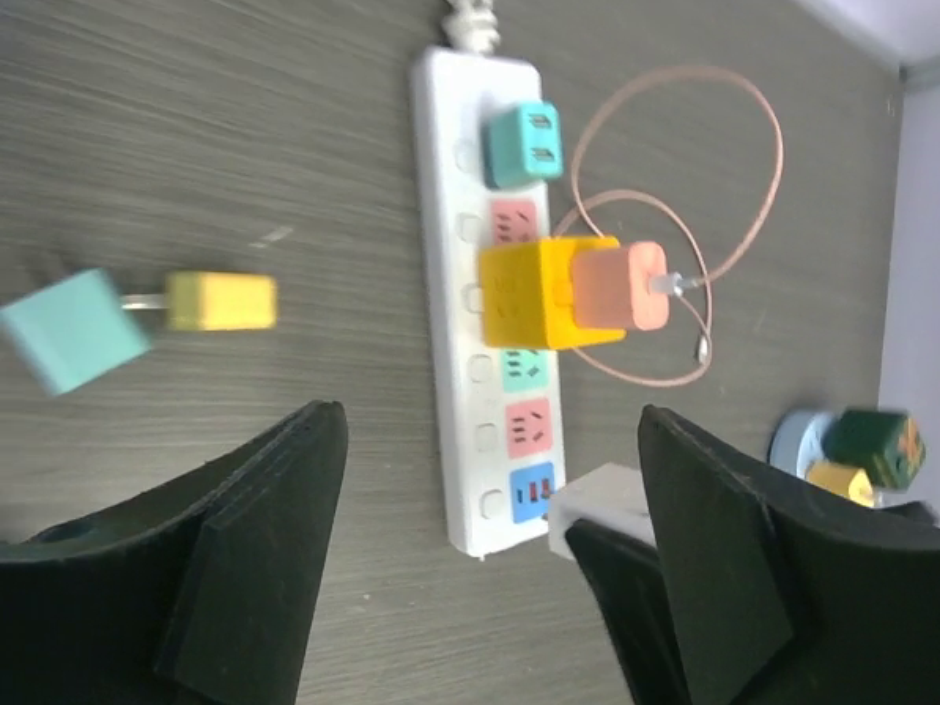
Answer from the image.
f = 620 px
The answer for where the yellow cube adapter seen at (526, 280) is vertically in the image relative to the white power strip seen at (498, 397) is up.
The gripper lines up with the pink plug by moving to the right.
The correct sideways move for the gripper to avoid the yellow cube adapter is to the left.
